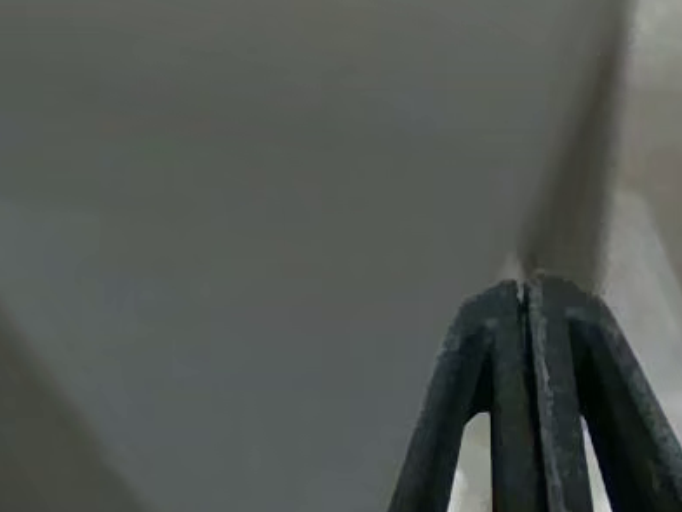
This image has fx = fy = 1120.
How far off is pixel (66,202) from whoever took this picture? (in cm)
33.1
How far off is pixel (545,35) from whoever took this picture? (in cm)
36.7
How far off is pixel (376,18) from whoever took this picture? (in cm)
37.5
